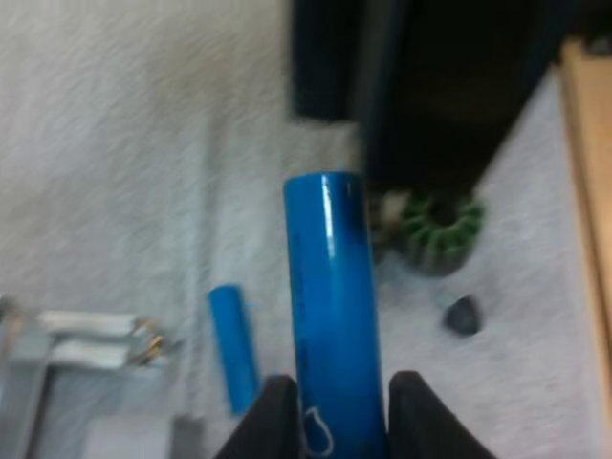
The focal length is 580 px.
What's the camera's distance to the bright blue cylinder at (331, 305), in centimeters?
About 9.8 cm.
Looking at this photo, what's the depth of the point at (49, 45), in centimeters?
It's roughly 39.8 cm from the lens.
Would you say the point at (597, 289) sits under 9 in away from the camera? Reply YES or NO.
NO
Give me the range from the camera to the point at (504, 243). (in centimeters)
Roughly 31.3 cm from the viewpoint.
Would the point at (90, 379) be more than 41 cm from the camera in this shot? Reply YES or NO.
NO
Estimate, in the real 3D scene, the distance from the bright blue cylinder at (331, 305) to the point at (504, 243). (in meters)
Around 0.237 m, point to point.
